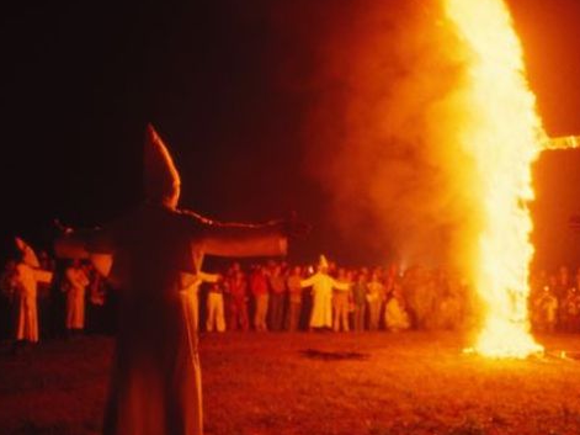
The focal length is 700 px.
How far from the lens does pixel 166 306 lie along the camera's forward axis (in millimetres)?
5812

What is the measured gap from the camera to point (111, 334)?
18830mm

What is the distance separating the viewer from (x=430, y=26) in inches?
667

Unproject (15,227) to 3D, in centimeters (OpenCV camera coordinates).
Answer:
(-1045, 40, 2801)

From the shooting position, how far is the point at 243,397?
9.48 metres

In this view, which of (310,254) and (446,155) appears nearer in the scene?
(446,155)

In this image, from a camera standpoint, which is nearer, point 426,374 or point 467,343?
point 426,374

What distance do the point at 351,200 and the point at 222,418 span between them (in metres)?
27.1

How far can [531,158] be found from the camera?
14.7 m

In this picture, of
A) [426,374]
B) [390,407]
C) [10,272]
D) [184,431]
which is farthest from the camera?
[10,272]

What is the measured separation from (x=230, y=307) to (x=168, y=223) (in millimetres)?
15400

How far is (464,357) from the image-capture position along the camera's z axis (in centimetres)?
1365

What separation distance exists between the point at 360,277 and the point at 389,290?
46.2 inches

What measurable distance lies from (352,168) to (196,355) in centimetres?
2410

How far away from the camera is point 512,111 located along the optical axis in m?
14.8

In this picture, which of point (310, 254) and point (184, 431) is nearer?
point (184, 431)

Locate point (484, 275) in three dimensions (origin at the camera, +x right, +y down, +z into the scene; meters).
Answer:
(4.68, 1.39, 16.47)

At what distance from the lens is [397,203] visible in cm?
3097

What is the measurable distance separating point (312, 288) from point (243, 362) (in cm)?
910

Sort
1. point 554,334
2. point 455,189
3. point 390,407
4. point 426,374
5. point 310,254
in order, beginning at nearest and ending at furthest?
point 390,407
point 426,374
point 554,334
point 455,189
point 310,254

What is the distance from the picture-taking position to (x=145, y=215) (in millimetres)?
6025

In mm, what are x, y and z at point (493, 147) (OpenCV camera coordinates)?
(4562, -1583, 15435)

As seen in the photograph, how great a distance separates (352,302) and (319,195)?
14.3 m
